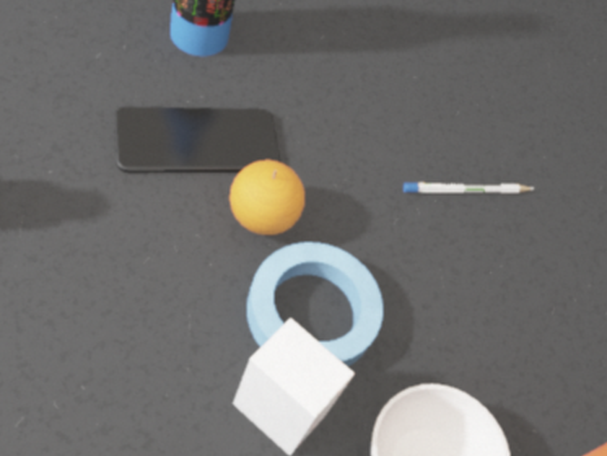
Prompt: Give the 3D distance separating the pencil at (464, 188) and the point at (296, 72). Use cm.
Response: 21.1

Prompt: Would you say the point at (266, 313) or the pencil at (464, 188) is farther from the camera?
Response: pencil at (464, 188)

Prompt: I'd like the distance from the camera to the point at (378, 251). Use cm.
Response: 72.7

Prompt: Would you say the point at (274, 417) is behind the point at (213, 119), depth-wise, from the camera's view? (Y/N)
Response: N.

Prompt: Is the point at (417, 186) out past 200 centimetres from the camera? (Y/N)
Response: N.

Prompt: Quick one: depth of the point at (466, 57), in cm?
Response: 89.0

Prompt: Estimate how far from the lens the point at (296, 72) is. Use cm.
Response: 82.5

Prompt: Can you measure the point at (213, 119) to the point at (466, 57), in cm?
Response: 31.1

